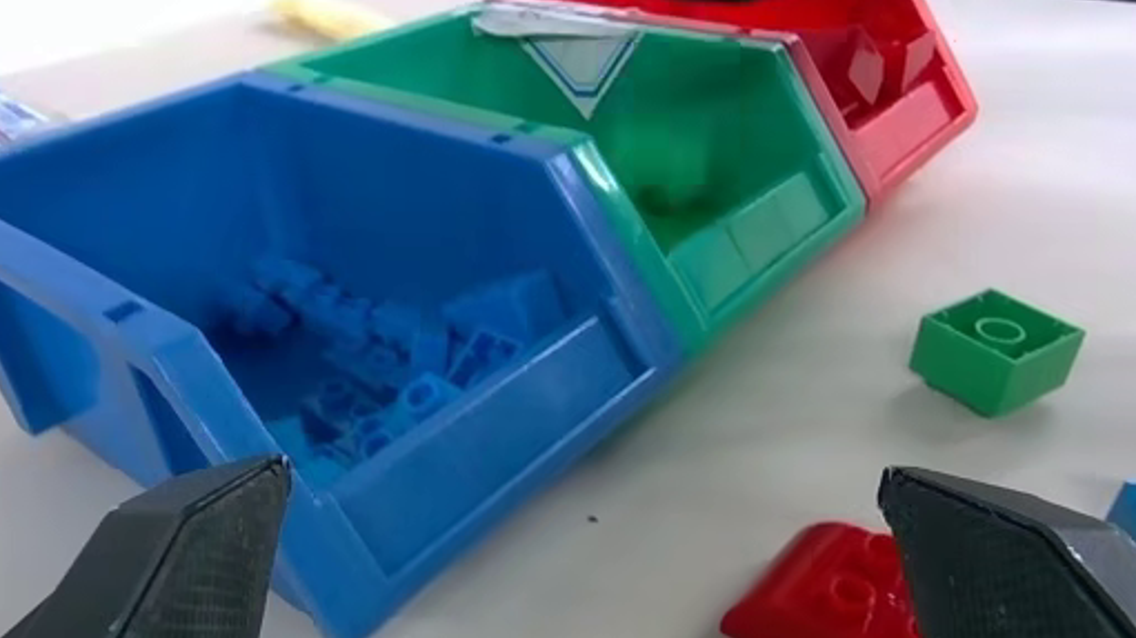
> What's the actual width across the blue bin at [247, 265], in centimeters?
Around 15.6 cm across.
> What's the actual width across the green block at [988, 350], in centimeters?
Around 4.4 cm across.
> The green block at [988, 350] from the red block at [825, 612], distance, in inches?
Close to 4.4 in.
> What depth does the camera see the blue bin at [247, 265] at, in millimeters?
289 mm or so.
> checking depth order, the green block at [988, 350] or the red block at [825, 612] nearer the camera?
Pretty sure it's the red block.
